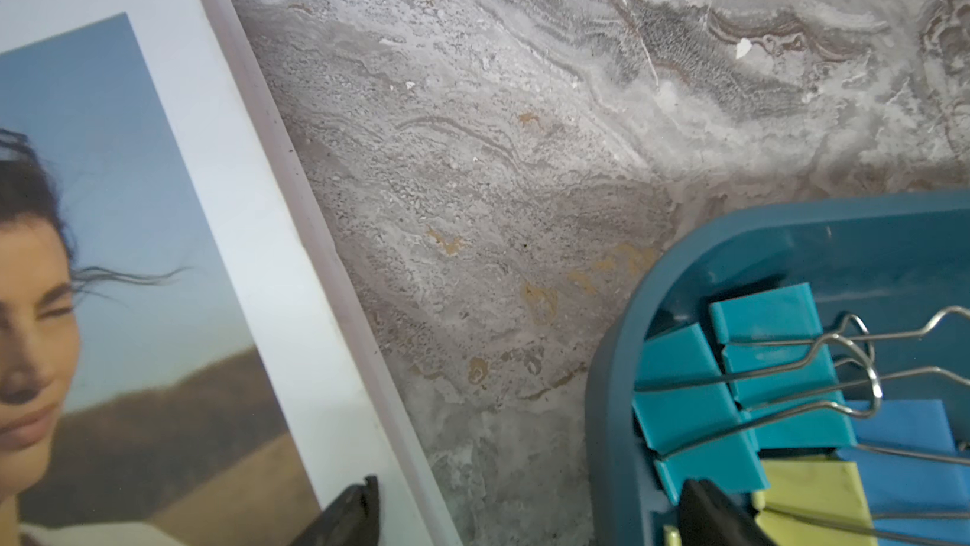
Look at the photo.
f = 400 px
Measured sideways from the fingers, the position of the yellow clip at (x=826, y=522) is 0.091 meters right.
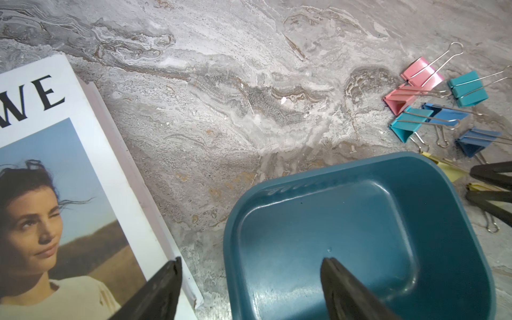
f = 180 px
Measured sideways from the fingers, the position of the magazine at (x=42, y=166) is 0.175 meters left.
